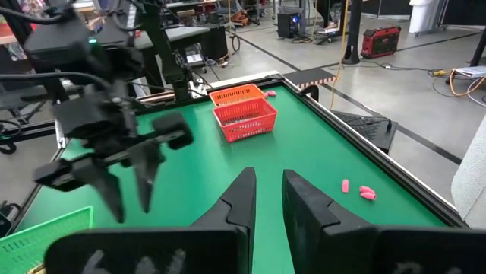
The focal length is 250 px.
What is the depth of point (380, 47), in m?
3.44
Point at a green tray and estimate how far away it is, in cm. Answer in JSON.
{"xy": [24, 246], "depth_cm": 39.4}
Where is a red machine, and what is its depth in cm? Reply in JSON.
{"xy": [380, 41], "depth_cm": 338.6}
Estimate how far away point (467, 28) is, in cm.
412.8
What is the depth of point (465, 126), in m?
1.95
